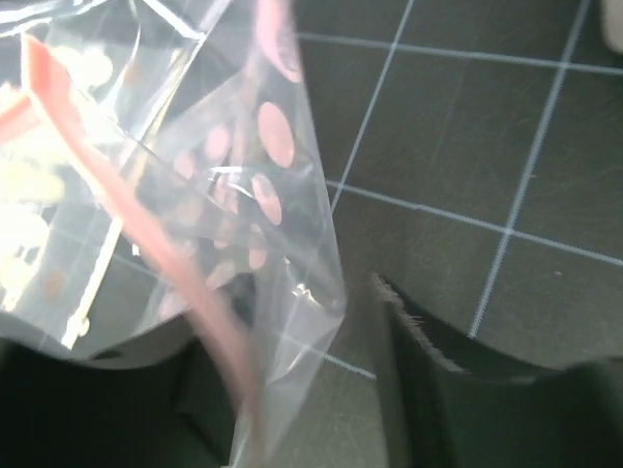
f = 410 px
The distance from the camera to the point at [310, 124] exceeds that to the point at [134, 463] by 23.3 centimeters.
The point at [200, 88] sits 33.8 centimeters from the camera.
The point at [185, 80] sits 34.6 centimeters from the camera.
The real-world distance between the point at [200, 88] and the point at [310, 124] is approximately 11.0 centimeters.
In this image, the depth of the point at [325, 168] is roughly 28.3 centimeters.
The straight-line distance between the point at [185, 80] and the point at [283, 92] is 9.6 centimeters.
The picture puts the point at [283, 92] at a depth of 30.8 centimeters.
